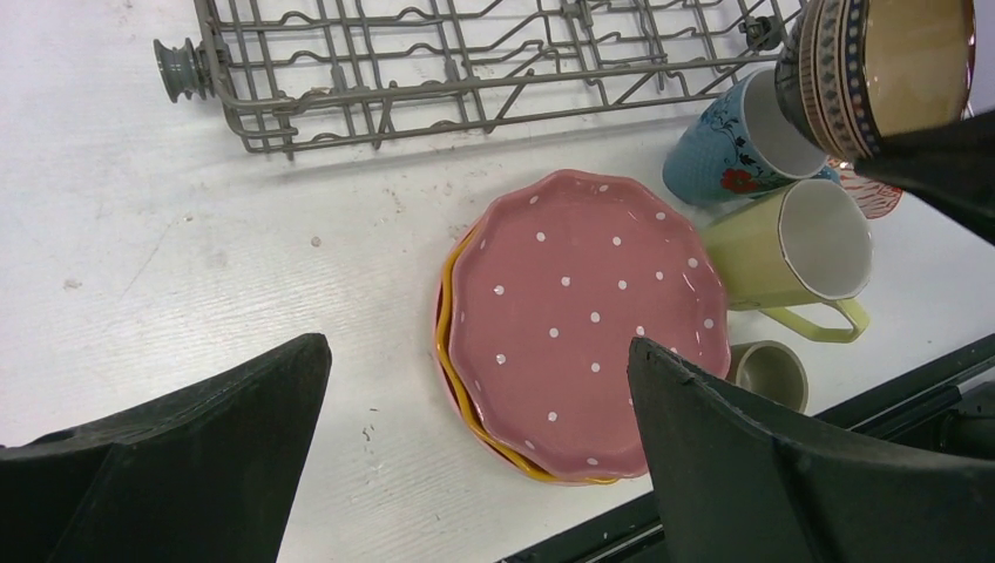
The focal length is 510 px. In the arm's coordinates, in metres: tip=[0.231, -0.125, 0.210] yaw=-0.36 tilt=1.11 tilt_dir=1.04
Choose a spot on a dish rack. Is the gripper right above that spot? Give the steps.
Dish rack: at (330, 73)
Going straight down, the gripper lands at: (388, 367)
Gap right in the picture: about -0.052 m
Gap up in the picture: about 0.201 m
Picture right, in the arm's axes = (cos(yaw), sin(yaw)) = (cos(-0.36), sin(-0.36)) = (0.936, -0.352)
Picture up, in the arm's axes = (-sin(yaw), cos(yaw)) = (0.352, 0.936)
Move = gap right * picture right + gap up * picture up = -0.052 * (0.936, -0.352) + 0.201 * (0.352, 0.936) = (0.022, 0.206) m
Goal = tip + move = (0.231, -0.125) + (0.022, 0.206) = (0.253, 0.081) m
Distance to move = sqrt(0.022^2 + 0.206^2) = 0.207 m
Lined up (within 0.02 m)? 0.207 >= 0.02, so no
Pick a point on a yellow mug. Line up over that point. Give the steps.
Yellow mug: at (778, 269)
Going straight down, the gripper lands at: (388, 367)
Gap right in the picture: about 0.227 m
Gap up in the picture: about 0.063 m
Picture right, in the arm's axes = (cos(yaw), sin(yaw)) = (cos(-0.36), sin(-0.36)) = (0.936, -0.352)
Picture up, in the arm's axes = (-sin(yaw), cos(yaw)) = (0.352, 0.936)
Move = gap right * picture right + gap up * picture up = 0.227 * (0.936, -0.352) + 0.063 * (0.352, 0.936) = (0.235, -0.021) m
Goal = tip + move = (0.231, -0.125) + (0.235, -0.021) = (0.466, -0.146) m
Distance to move = sqrt(0.235^2 + (-0.021)^2) = 0.236 m
Already lined up (within 0.02 m)? 0.236 >= 0.02, so no
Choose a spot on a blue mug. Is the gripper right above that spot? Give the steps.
Blue mug: at (740, 155)
Going straight down, the gripper lands at: (388, 367)
Gap right in the picture: about 0.216 m
Gap up in the picture: about 0.143 m
Picture right, in the arm's axes = (cos(yaw), sin(yaw)) = (cos(-0.36), sin(-0.36)) = (0.936, -0.352)
Picture up, in the arm's axes = (-sin(yaw), cos(yaw)) = (0.352, 0.936)
Move = gap right * picture right + gap up * picture up = 0.216 * (0.936, -0.352) + 0.143 * (0.352, 0.936) = (0.253, 0.058) m
Goal = tip + move = (0.231, -0.125) + (0.253, 0.058) = (0.484, -0.067) m
Distance to move = sqrt(0.253^2 + 0.058^2) = 0.260 m
Lined up (within 0.02 m)? 0.260 >= 0.02, so no
